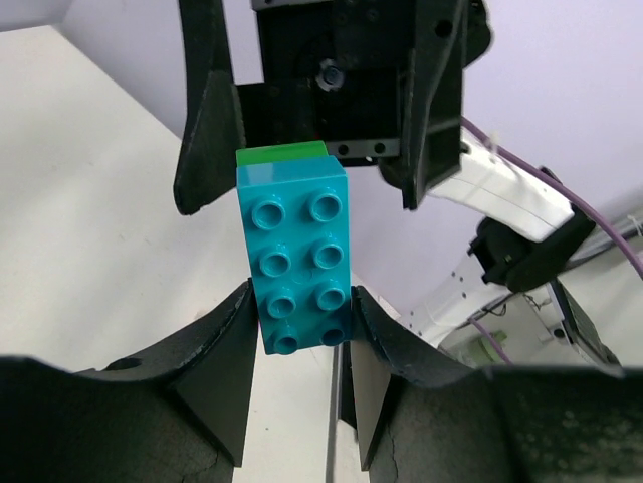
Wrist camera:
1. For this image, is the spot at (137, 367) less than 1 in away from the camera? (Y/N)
N
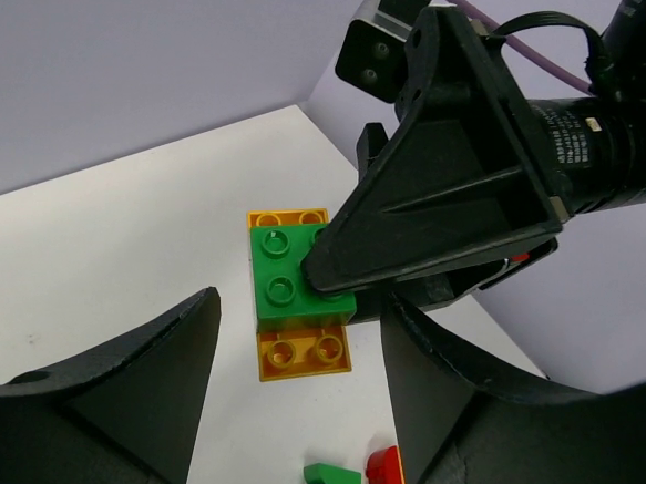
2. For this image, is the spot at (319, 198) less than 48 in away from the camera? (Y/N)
Y
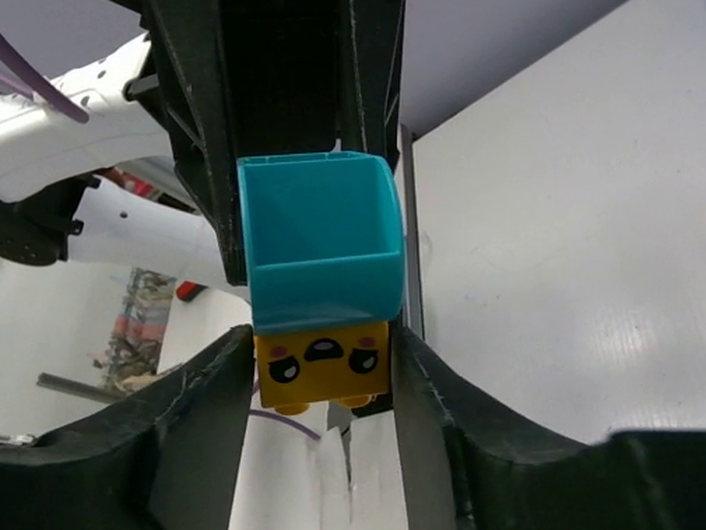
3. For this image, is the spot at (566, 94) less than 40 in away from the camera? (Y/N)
Y
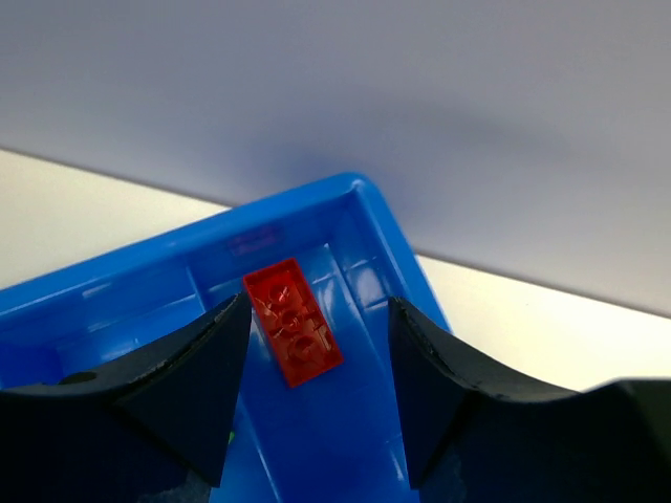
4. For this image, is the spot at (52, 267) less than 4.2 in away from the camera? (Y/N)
N
